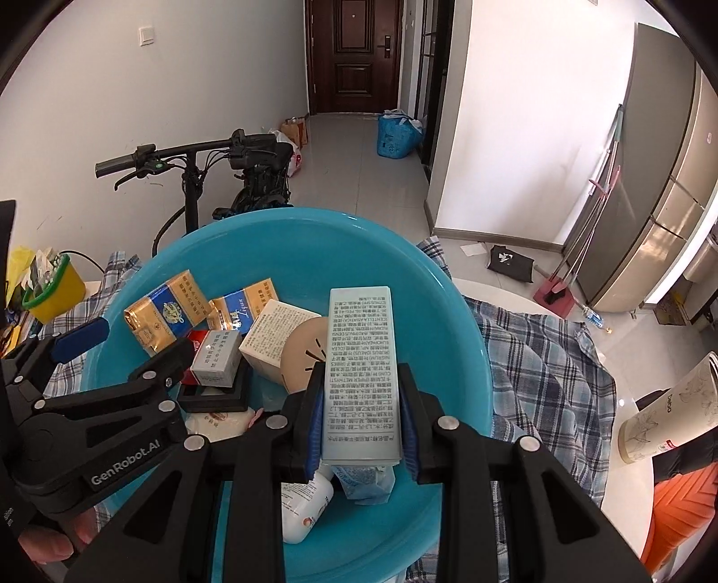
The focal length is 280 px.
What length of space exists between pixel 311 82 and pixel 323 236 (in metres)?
3.859

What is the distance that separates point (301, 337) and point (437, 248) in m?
0.203

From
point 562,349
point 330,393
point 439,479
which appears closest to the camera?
point 439,479

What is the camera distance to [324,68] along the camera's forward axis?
2.670 metres

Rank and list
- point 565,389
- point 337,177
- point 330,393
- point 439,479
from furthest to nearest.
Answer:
point 337,177
point 565,389
point 330,393
point 439,479

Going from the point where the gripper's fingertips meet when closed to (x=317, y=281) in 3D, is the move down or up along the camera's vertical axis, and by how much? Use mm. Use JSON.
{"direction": "up", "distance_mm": 56}

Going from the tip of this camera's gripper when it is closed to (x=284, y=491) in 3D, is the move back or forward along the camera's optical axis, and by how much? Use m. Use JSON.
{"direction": "forward", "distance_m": 0.026}

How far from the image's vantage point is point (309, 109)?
3.147 m

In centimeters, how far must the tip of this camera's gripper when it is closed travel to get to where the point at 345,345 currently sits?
2.6

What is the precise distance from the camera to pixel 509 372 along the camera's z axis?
0.875ft

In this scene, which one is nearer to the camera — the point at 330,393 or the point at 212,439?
the point at 330,393

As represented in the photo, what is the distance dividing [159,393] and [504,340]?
1.012 feet

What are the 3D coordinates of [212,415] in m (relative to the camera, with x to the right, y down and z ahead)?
(-0.135, 0.107, 0.214)

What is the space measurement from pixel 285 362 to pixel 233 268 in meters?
0.148

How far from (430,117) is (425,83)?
0.461 metres

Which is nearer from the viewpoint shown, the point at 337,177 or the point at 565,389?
the point at 565,389

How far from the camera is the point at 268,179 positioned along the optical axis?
1078 millimetres

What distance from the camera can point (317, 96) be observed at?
300.6cm

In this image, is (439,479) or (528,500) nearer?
(528,500)

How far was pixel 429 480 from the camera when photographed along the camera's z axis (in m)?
0.064

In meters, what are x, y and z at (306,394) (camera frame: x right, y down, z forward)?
(-0.018, 0.033, 0.092)

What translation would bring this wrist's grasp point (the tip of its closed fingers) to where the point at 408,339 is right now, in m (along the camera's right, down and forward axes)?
(0.043, -0.002, 0.108)

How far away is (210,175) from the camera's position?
128.7 cm

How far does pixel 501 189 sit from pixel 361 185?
101.5cm

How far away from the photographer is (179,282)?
0.238 meters

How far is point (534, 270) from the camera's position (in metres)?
1.399

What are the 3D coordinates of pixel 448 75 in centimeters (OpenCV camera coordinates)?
(45.9, -113.0, 99.0)
